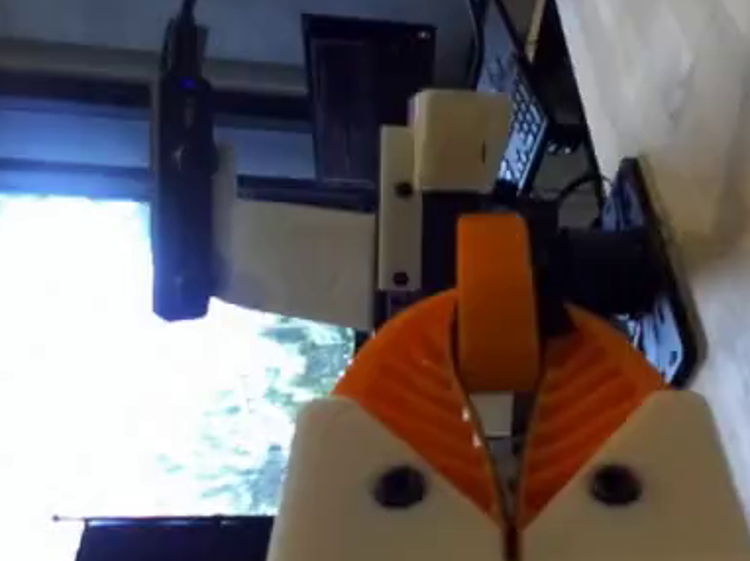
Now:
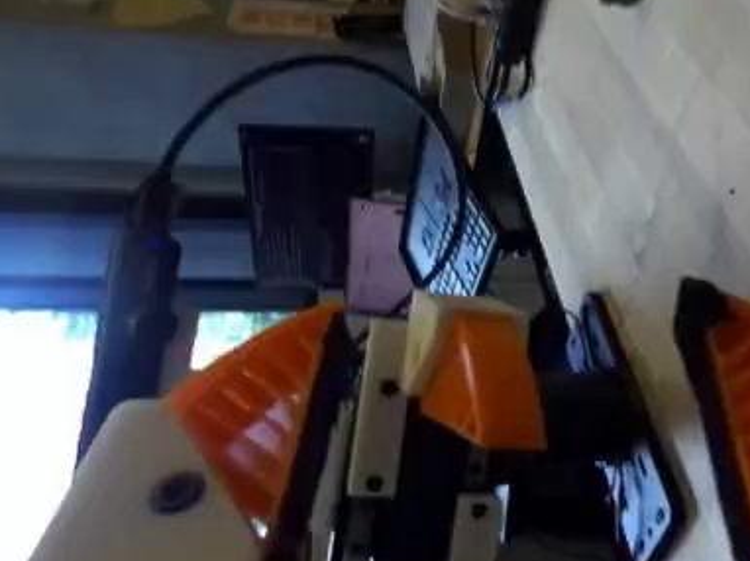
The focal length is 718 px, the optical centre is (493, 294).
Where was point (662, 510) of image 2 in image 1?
[675, 354]
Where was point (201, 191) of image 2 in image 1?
[264, 89]
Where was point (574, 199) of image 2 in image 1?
[619, 68]
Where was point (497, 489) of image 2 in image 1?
hidden
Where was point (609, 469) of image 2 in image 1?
[631, 322]
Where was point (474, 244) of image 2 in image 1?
[525, 131]
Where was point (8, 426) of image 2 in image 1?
[90, 307]
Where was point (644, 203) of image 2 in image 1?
[683, 60]
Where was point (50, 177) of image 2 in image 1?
[124, 70]
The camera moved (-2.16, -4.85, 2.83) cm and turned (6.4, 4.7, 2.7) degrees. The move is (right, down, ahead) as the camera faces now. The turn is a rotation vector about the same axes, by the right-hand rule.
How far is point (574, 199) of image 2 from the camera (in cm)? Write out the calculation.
Match in image 1: (619, 68)
Lens distortion: small
Corrected for the turn = (619, 68) rotated by (-6.4, -4.7, -2.7) degrees = (548, 151)
Parallax in y = 151 - 199 = -48 px
Pixels from centre = 151 - 294 = -143 px
Depth = (focal length * move down - pixels from centre * move ahead) / parallax = (718 * (-4.85) - (-143) * 2.83) / (-48) = (-3482.3 - (-404.69)) / (-48) = -3077.61 / (-48) = 64.1 cm
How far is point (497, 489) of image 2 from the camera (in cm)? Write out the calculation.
Match in image 1: hidden, so can't triangulate
Depth ≈ 31.4 cm
